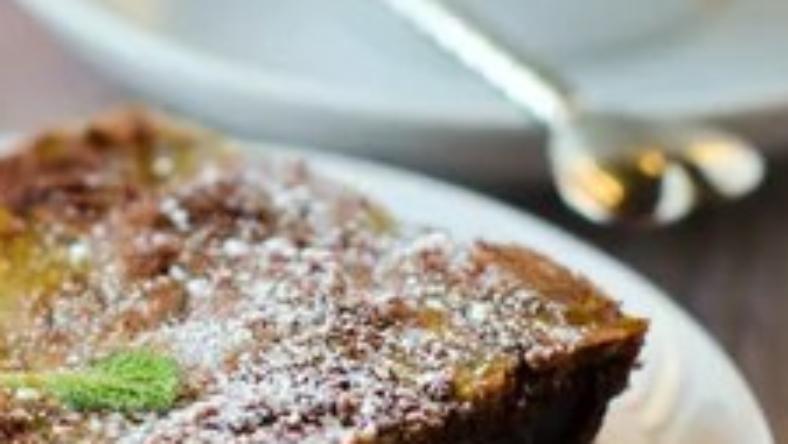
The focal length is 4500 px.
So how far away from us is the mint leaf garnish @ column 110, row 382 in this picture? Measure in inches. 18.6 inches
Can you tell if point column 103, row 197 is more than 8 inches away from the camera? yes
depth from camera for point column 190, row 176
Measure in inches. 20.6 inches
